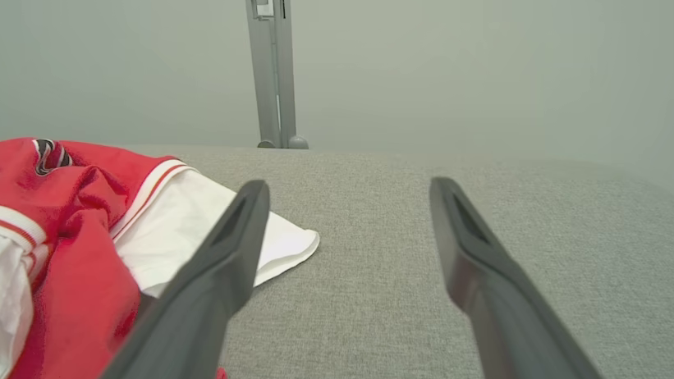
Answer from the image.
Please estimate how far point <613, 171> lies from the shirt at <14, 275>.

55.5cm.

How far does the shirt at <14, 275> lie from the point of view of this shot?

19.6cm.

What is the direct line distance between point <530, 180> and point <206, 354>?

42.1cm.

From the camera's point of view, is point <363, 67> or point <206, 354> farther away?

Point <363, 67>.

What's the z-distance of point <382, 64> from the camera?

71.6cm.

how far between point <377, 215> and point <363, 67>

44.5cm.

